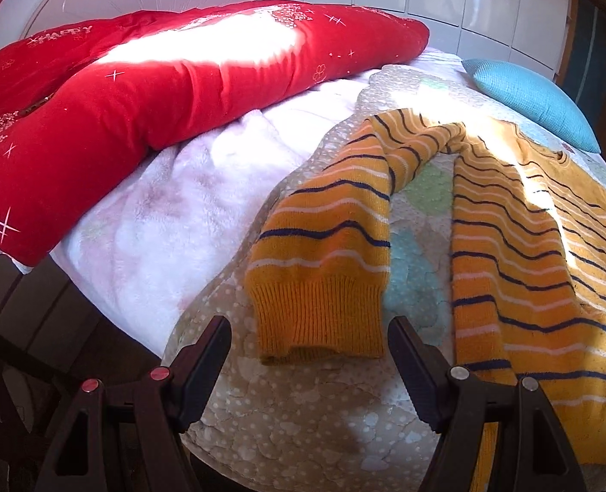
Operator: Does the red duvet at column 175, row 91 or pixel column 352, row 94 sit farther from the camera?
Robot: Pixel column 352, row 94.
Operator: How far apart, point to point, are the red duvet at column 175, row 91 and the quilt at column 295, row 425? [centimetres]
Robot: 30.9 cm.
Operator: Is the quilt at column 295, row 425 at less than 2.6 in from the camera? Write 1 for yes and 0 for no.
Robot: 0
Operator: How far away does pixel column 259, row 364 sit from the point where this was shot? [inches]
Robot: 5.3 in.
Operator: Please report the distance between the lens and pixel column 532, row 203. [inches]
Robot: 8.5 in.
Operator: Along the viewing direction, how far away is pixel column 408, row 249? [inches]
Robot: 7.2 in.
